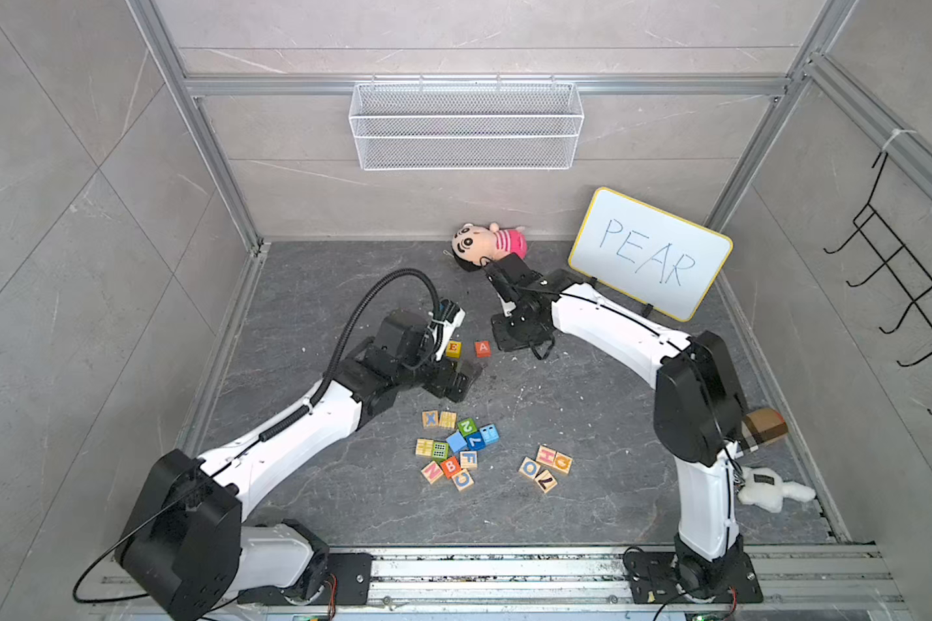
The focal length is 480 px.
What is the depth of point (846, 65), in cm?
84.7
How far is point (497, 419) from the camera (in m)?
0.930
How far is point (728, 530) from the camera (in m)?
0.621
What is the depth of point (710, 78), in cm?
94.8
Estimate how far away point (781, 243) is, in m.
1.013
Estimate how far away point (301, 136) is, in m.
1.036
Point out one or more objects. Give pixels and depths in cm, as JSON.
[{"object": "wooden N block", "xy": [433, 471], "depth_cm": 84.9}, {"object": "aluminium rail", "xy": [792, 576], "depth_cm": 76.8}, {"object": "wooden 7 block", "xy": [545, 481], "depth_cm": 83.7}, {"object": "white wire mesh basket", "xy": [390, 134], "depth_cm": 95.5}]
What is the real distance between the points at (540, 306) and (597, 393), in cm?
37.2
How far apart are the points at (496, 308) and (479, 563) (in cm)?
51.3
